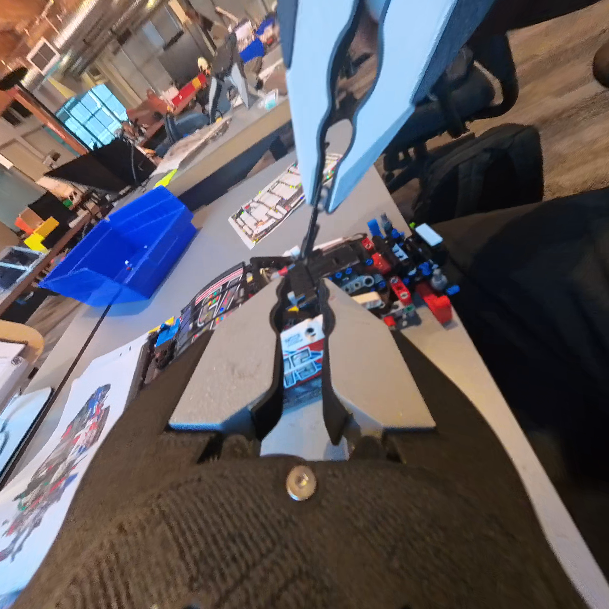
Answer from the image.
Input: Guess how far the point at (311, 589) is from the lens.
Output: 3.8cm
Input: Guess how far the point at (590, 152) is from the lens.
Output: 96.6cm
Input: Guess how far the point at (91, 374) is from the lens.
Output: 39.2cm
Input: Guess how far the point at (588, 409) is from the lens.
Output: 24.0cm
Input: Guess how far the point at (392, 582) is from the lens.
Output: 3.9cm
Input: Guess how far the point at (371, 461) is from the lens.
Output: 5.3cm
